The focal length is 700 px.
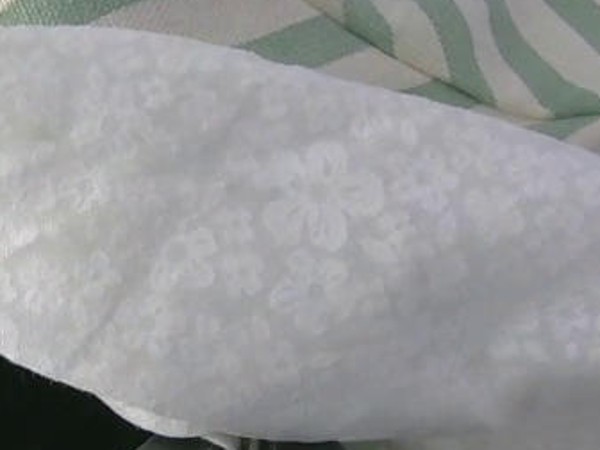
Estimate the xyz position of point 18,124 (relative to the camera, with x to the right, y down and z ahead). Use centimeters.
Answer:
(-4.0, -1.4, 9.9)

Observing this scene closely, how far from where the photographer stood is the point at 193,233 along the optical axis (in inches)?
3.96

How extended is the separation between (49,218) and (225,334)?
0.030 m

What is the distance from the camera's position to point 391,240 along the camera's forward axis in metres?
0.103

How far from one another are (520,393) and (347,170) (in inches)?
1.78

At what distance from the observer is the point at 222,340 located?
0.098 meters

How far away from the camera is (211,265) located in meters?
0.100

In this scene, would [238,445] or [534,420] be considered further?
[534,420]

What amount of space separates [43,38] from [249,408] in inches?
2.38

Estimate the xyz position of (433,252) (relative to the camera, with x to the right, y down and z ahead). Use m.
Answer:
(0.020, 0.004, 0.104)

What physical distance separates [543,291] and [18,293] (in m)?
0.080

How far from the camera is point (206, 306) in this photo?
0.098 m

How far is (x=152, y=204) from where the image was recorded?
101 millimetres

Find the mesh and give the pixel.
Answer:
[324, 234]

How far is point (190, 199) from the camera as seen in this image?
102 mm

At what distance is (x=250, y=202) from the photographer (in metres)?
0.102
